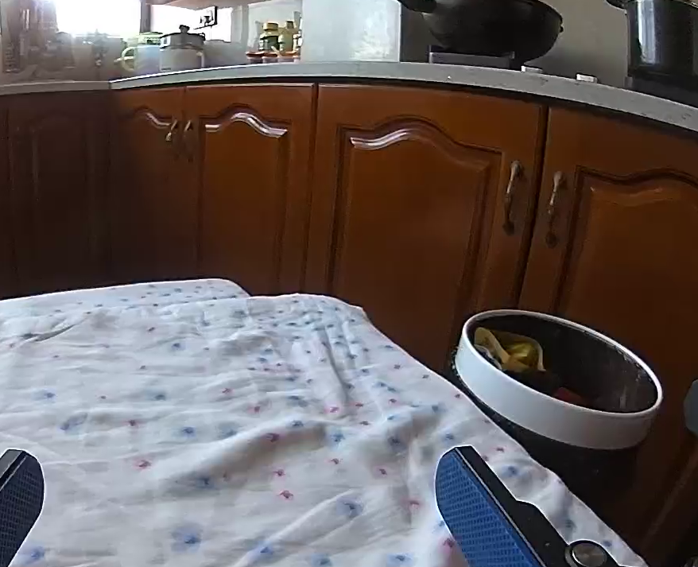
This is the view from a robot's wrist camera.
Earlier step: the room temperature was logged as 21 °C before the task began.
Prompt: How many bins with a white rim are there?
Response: There is one bin with a white rim.

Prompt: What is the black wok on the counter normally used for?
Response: It is normally used for cooking food, such as stir-frying.

Prompt: Work out whether the white counter @ (338,73) or point (277,472) is the more distant one. Use a full sentence.
Response: Comparing how far the white counter @ (338,73) and point (277,472) are from the camera, the farther is the white counter @ (338,73).

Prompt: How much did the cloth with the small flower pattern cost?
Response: I can't tell from the photo what the cloth cost.

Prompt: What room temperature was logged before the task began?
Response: The logged room temperature was 21 °C.

